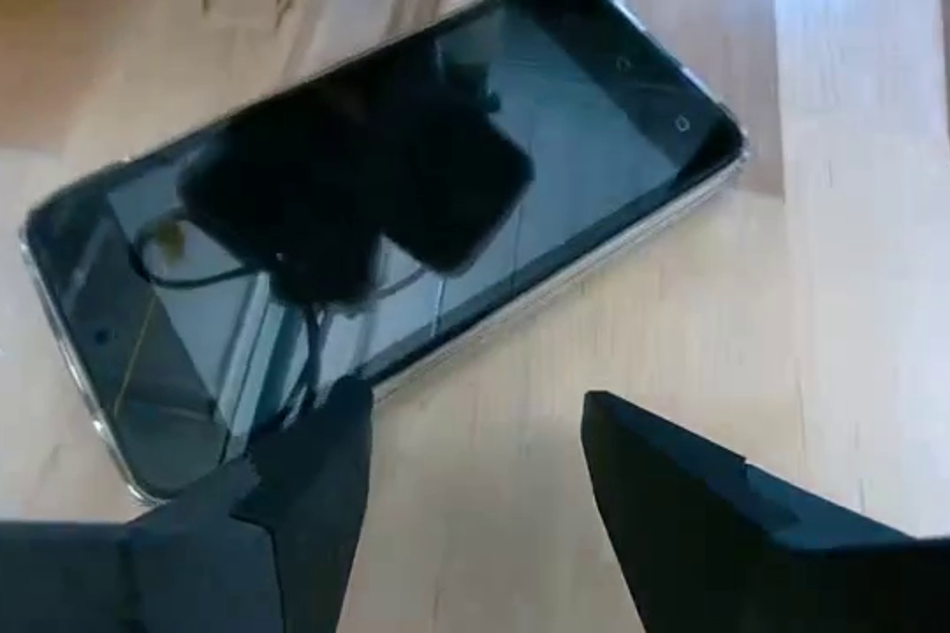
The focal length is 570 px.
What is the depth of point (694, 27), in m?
0.159
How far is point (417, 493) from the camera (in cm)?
11.1
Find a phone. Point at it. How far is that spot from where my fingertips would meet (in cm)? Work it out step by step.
Where the fingertips would meet: at (482, 423), depth ≈ 11.0 cm
Phone: at (187, 357), depth ≈ 11.5 cm
Forward = object depth − fingertip depth = 11.5 − 11.0 = 0.5 cm
Right of the fingertips ≈ -5.9 cm
Down from the fingertips ≈ -1.2 cm
Total distance = √(forward² + right² + down²) = √(0.5² + (-5.9)² + (-1.2)²) = 6.0 cm
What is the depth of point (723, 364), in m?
0.122
